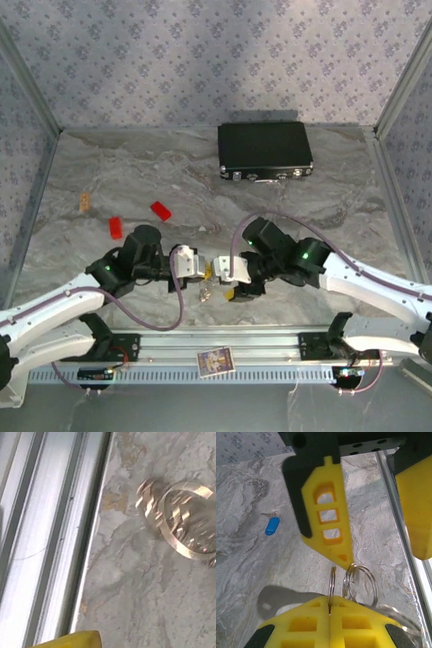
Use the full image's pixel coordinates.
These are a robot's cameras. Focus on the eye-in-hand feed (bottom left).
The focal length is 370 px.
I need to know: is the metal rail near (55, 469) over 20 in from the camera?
No
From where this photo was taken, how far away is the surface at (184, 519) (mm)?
The depth is 246 mm.
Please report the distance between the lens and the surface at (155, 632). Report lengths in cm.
The depth is 23.6 cm.
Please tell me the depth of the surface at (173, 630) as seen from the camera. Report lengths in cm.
The camera is 23.5 cm from the surface at (173, 630).
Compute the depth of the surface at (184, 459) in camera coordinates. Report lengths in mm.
It's roughly 259 mm from the lens.
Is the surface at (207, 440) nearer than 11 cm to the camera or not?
No
